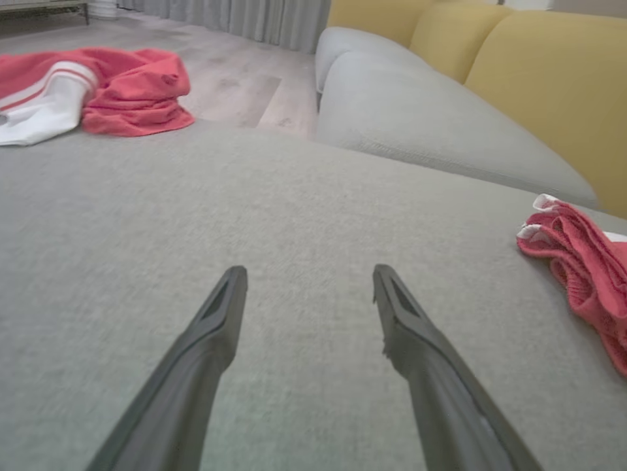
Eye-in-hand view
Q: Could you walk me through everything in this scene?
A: Two dark gripper fingers reach in over a broad grey surface, with a bunched red and white cloth at the far left and another folded red and white cloth at the right edge. Behind them is a sofa with a light grey seat and yellow back cushions. Pale wooden flooring and a grey curtain are visible in the background.
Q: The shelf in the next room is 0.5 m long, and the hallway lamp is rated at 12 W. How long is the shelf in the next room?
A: 0.5 m
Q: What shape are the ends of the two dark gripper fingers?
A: Narrow with rounded tips
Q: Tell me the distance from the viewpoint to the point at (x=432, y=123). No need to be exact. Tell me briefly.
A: Depth: 26 inches.
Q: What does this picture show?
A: It shows a gripper's two fingers over a grey surface with red and white fabric items on it, next to a grey and yellow sofa.
